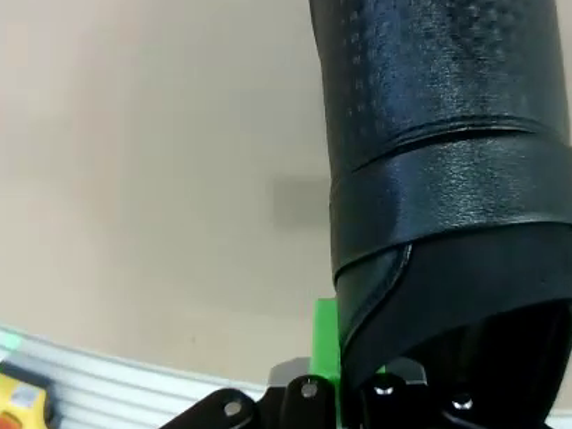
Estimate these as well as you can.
Question: How far away from the viewer does the spot at pixel (161, 213) sit? Use inches.
Answer: The spot at pixel (161, 213) sits 10 inches from the camera.

Question: How far does the spot at pixel (138, 22) lie from the point of view of this shot? Use inches.
Answer: The estimated depth of the spot at pixel (138, 22) from the camera is 9 inches.

Question: How much further away from here is the spot at pixel (211, 187) than the spot at pixel (406, 106)? Use inches.
Answer: From the camera, the spot at pixel (211, 187) is more distant than the spot at pixel (406, 106) by 6 inches.

Question: Would the spot at pixel (28, 343) be farther from the viewpoint than the spot at pixel (514, 100)? Reply YES or NO.
Answer: YES

